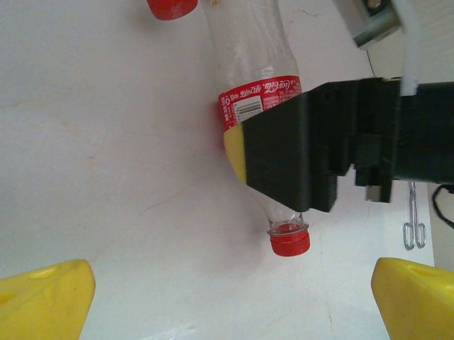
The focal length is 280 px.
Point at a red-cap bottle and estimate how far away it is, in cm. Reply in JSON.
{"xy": [166, 10], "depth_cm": 16.3}
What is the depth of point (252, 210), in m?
0.237
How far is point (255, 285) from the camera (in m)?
0.231
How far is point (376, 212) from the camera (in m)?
0.408
